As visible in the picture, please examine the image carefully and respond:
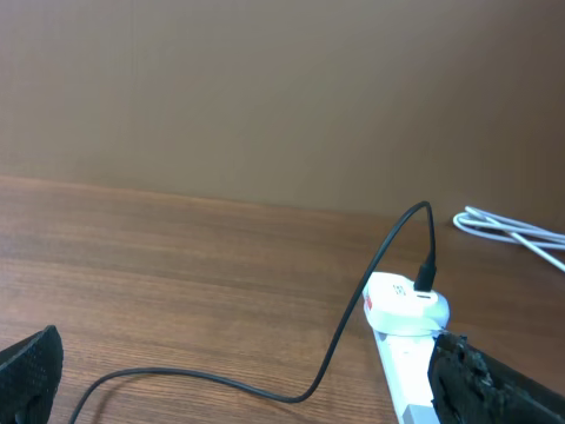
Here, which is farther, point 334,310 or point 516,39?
point 516,39

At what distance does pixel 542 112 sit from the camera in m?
0.60

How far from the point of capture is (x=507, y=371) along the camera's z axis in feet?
0.25

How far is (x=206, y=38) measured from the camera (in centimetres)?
53.8

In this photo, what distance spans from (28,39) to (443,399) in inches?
26.35

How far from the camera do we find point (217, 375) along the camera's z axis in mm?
315

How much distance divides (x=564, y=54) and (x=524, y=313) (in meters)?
0.37

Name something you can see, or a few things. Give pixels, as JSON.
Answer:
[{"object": "cable", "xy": [228, 382]}]

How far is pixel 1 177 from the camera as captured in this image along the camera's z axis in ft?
1.98

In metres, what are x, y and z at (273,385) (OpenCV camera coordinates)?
(-0.008, 0.143, 0.315)

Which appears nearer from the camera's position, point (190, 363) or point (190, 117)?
point (190, 363)

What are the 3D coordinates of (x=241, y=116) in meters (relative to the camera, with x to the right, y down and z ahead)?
(-0.064, -0.149, 0.588)

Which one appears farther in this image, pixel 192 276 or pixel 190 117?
pixel 190 117

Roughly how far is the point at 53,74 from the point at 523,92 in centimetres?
70.2

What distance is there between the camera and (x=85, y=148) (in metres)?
0.60

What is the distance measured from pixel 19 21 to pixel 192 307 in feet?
1.61

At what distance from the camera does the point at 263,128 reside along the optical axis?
59.9cm

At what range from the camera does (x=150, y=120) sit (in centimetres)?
58.6
